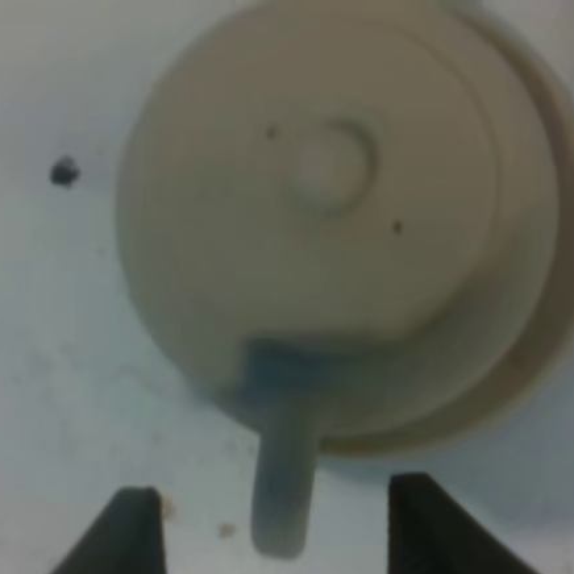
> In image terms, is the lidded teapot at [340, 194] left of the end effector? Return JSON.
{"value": false}
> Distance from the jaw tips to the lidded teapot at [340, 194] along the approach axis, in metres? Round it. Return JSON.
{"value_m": 0.03}
